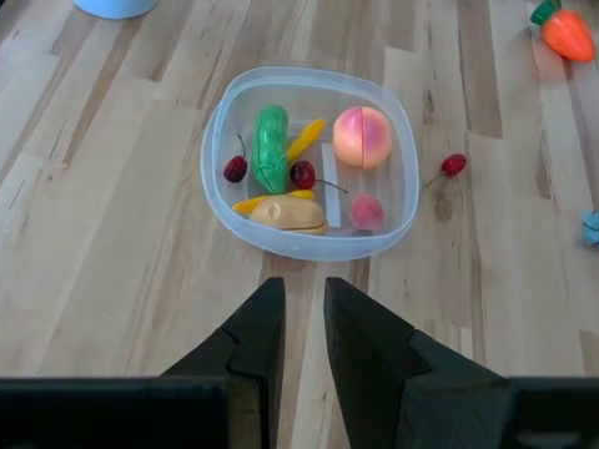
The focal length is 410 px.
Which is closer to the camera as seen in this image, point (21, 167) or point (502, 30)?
point (21, 167)

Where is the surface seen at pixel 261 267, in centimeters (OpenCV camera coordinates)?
(-3.1, 3.4, 31.9)

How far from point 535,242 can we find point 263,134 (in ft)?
0.868

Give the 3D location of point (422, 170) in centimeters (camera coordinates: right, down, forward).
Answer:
(11.6, -5.2, 39.3)

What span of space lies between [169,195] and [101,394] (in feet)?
1.035

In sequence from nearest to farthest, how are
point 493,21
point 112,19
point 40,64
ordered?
point 40,64 < point 112,19 < point 493,21

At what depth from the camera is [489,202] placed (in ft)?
1.279

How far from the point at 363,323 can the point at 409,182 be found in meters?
0.263

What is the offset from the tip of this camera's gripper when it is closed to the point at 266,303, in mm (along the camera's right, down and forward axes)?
(-11, -3, -23)

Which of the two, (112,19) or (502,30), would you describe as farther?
(502,30)

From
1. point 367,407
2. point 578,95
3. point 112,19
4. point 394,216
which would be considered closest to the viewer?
point 367,407

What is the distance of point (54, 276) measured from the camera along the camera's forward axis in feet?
0.938

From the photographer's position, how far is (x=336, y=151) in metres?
0.356

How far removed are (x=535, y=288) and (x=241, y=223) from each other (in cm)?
25.8

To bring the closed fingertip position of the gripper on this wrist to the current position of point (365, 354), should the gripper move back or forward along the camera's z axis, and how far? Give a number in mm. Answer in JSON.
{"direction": "back", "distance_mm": 34}

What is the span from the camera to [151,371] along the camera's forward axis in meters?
0.270

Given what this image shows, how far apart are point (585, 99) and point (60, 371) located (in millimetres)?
595

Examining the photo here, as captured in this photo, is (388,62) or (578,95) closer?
(388,62)

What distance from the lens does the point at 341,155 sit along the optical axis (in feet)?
1.160

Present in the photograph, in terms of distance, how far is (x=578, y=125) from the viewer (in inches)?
18.25

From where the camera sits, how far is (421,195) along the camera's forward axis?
1.245 ft

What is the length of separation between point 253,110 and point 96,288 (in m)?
0.198

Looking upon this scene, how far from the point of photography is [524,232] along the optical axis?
381mm

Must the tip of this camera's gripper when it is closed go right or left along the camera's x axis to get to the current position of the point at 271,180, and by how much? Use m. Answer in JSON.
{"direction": "left", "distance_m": 0.027}

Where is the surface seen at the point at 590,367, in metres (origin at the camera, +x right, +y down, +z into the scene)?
(0.232, 0.114, 0.332)

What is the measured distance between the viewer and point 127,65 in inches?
15.23

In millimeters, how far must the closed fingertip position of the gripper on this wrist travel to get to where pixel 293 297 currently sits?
206
